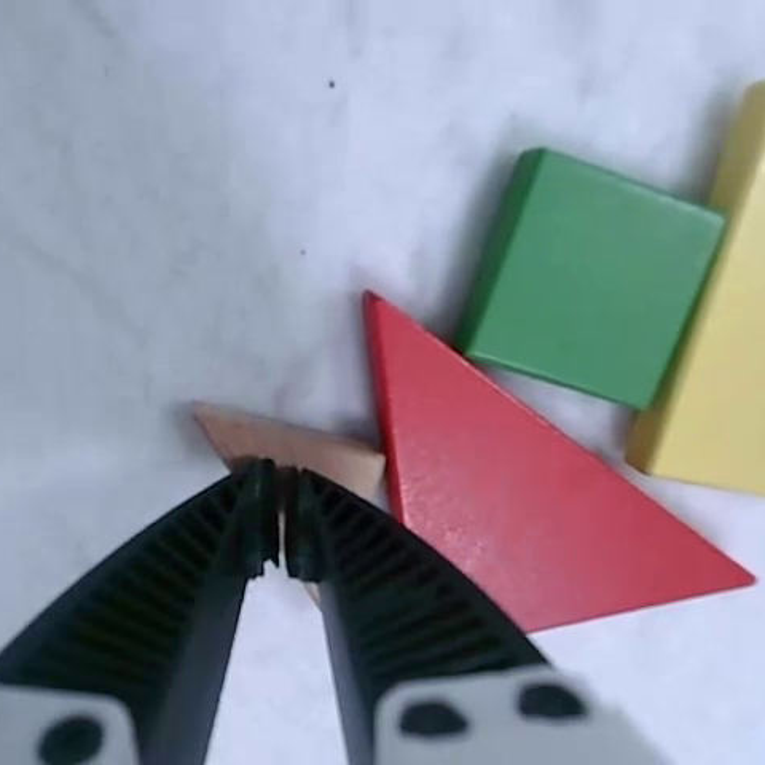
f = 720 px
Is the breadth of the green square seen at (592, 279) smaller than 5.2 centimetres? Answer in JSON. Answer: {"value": true}
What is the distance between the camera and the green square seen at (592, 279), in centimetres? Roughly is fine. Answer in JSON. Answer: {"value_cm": 12}
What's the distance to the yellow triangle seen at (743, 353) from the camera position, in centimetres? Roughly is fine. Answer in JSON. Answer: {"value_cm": 12}
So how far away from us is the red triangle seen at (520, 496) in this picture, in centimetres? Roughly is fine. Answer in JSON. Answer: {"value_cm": 13}
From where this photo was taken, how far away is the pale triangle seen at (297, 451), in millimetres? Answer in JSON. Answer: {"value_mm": 125}
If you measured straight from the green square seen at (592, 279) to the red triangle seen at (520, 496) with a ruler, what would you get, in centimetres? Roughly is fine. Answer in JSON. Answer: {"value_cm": 4}
